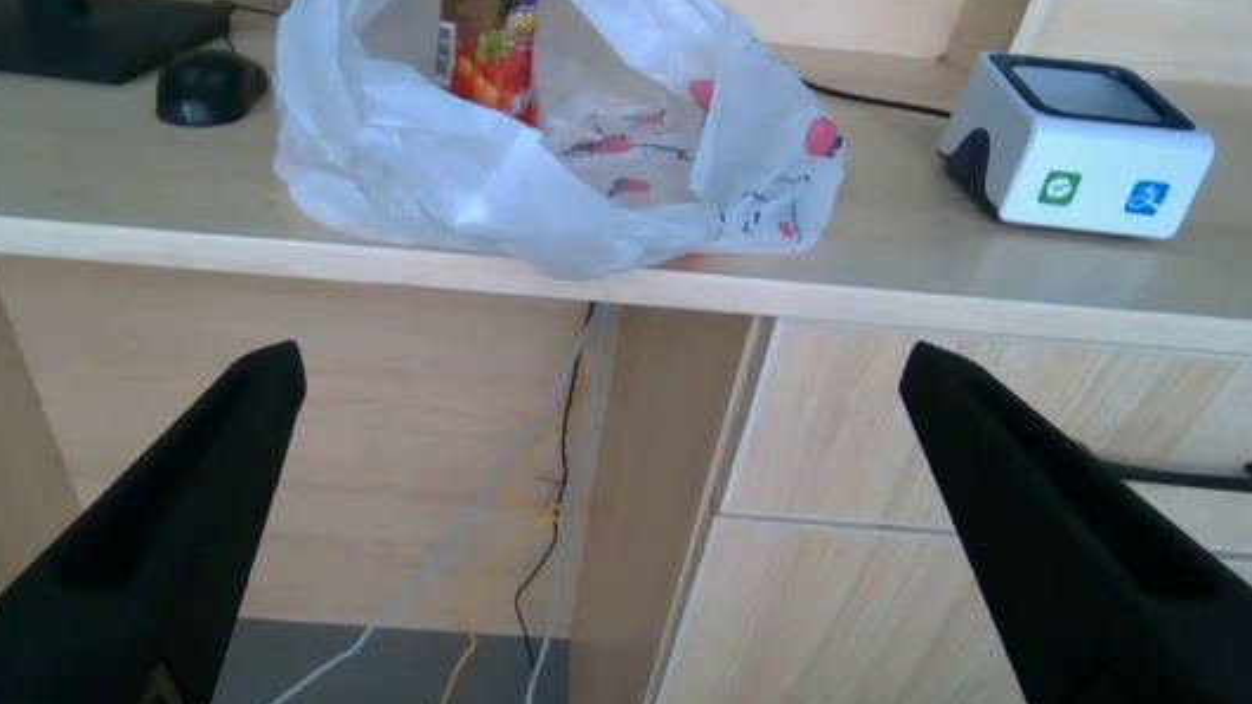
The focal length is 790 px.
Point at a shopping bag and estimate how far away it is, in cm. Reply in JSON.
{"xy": [504, 150], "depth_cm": 25.6}
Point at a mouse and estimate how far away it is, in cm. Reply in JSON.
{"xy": [213, 88], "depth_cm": 45.9}
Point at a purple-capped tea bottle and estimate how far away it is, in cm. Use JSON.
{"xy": [483, 15], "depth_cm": 40.6}
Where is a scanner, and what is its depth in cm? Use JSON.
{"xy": [1085, 150], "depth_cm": 40.1}
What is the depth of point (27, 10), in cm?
57.2
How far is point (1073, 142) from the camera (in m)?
0.400
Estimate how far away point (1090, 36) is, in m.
0.729
